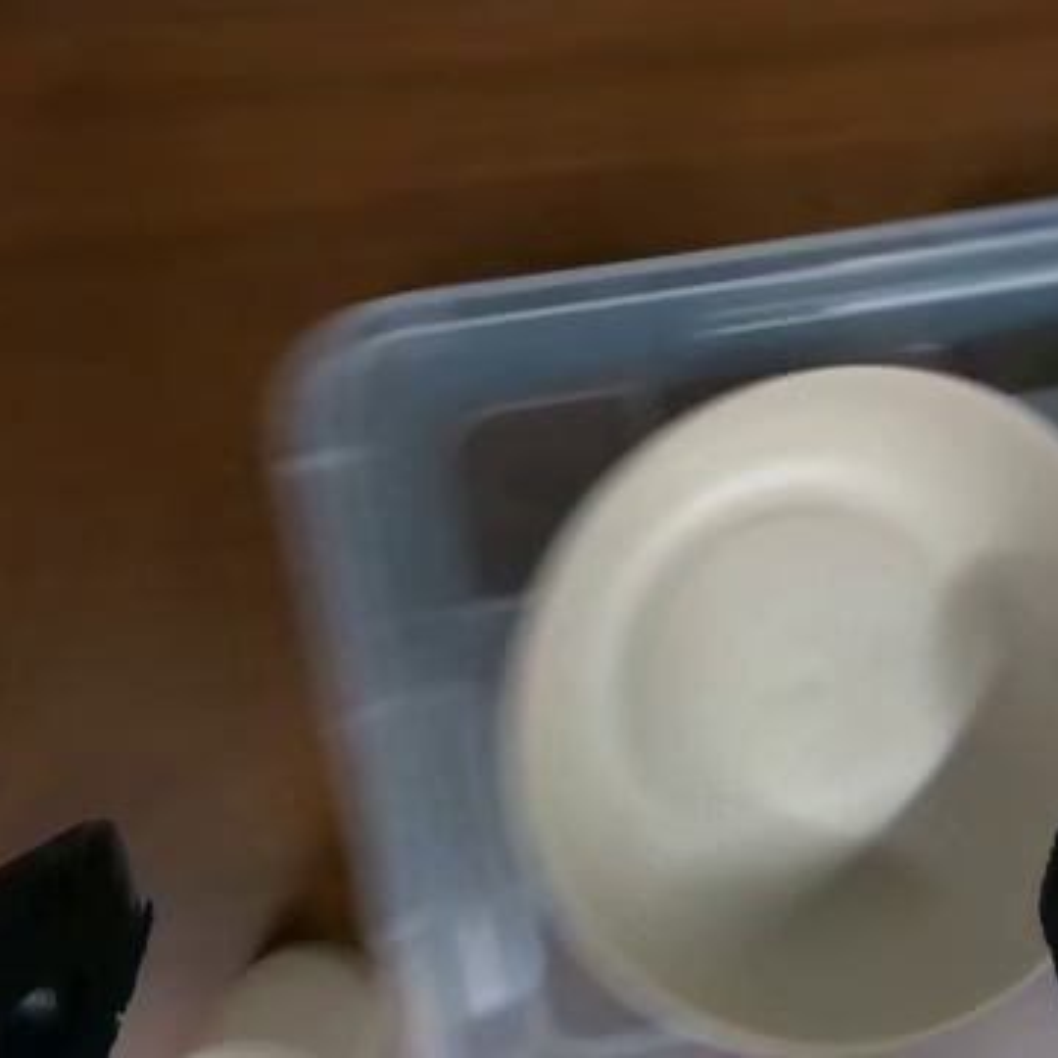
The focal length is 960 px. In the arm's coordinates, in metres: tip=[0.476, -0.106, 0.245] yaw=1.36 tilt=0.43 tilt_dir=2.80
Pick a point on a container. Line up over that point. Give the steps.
Container: pixel (1041, 265)
Where the gripper would land: (562, 626)
Gap right in the image ~ 0.122 m
Gap up in the image ~ 0.099 m
Image right, in the arm's axes = (cos(yaw), sin(yaw)) = (cos(1.36), sin(1.36)) = (0.209, 0.978)
Image up, in the arm's axes = (-sin(yaw), cos(yaw)) = (-0.978, 0.209)
Move = gap right * image right + gap up * image up = 0.122 * (0.209, 0.978) + 0.099 * (-0.978, 0.209) = (-0.071, 0.140) m
New position = tip + move = (0.476, -0.106) + (-0.071, 0.140) = (0.405, 0.034) m
Distance to move = sqrt((-0.071)**2 + 0.140**2) = 0.157 m
Already lined up (within 0.02 m)? 0.157 >= 0.02, so no
